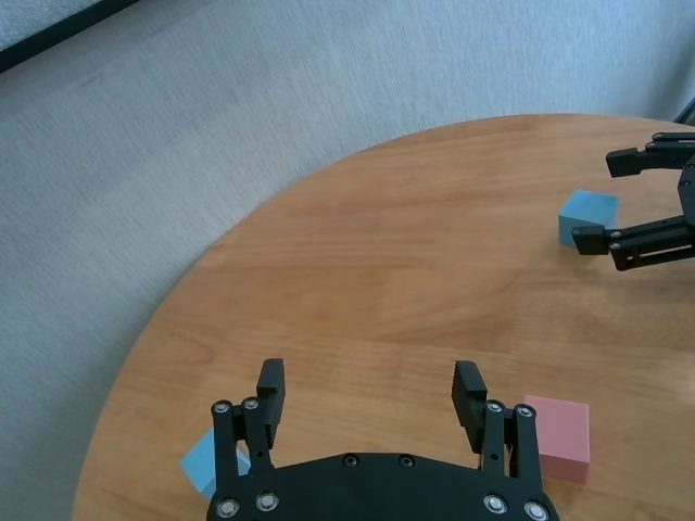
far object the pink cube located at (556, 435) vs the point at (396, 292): The point at (396, 292).
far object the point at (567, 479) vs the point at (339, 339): The point at (339, 339).
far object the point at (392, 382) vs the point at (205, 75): The point at (205, 75).
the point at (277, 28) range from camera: 18.2 inches.
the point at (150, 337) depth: 16.7 inches.
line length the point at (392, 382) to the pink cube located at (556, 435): 4.4 inches.
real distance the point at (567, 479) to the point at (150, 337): 14.6 inches.
